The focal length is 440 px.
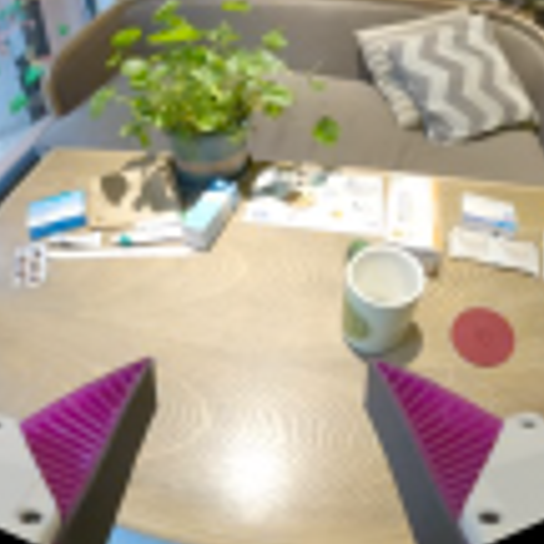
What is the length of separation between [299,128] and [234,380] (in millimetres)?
952

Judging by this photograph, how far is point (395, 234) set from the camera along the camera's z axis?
0.565 m

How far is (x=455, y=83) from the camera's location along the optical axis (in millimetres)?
1164

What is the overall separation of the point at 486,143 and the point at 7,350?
4.275 ft

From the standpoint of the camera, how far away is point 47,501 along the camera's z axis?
76 millimetres

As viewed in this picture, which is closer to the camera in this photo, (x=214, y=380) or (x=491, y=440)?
(x=491, y=440)

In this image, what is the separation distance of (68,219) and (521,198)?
77.3cm

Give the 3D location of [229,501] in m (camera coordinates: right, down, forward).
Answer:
(-0.040, 0.230, 0.392)

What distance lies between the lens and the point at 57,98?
1.276 m

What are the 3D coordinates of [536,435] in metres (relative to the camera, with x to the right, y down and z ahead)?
(0.070, 0.047, 0.096)

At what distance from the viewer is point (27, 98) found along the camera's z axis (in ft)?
4.611

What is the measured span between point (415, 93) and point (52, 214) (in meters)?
1.089

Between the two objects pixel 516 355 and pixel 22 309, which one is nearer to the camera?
pixel 516 355

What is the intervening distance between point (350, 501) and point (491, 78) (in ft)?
4.159

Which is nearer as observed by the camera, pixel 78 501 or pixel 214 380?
pixel 78 501

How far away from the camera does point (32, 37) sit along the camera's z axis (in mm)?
1327

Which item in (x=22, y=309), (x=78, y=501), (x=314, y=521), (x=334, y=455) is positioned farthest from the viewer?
(x=22, y=309)

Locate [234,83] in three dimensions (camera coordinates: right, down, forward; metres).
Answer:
(-0.054, -0.266, 0.584)

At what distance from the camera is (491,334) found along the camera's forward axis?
1.669 ft

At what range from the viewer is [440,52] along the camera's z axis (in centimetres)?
117.9

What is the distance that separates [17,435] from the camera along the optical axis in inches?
3.80

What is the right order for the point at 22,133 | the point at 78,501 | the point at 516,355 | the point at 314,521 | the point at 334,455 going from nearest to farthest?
the point at 78,501, the point at 314,521, the point at 334,455, the point at 516,355, the point at 22,133

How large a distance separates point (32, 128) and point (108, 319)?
132.0cm
